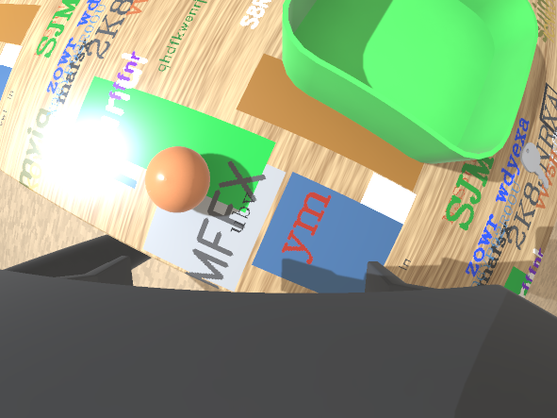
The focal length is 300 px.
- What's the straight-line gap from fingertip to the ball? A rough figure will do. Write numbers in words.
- seventy-six millimetres
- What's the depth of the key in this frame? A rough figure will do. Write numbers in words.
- one hundred ninety-eight millimetres
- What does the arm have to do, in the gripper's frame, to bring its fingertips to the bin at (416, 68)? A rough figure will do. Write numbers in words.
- right one hundred eighteen millimetres, up one hundred thirty-two millimetres, forward eighty-two millimetres
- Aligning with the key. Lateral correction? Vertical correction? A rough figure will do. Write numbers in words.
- right two hundred thirty-nine millimetres, up seventy millimetres
